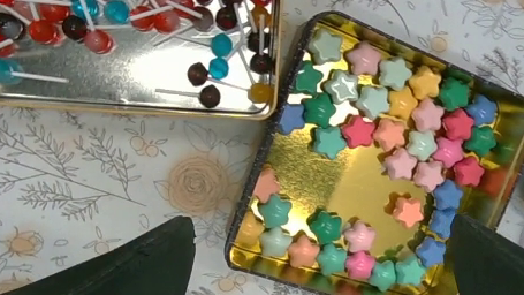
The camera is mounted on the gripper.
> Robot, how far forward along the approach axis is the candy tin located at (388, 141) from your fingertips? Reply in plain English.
The approach depth from the fingertips to the candy tin located at (388, 141) is about 13.9 cm.
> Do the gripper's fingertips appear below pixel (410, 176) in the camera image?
Yes.
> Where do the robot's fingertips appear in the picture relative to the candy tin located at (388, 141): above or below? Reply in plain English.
The robot's fingertips appear below the candy tin located at (388, 141) in the picture.
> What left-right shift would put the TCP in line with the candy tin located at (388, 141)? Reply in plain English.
The left-right offset of the candy tin located at (388, 141) with respect to the end effector is 4.5 cm right.
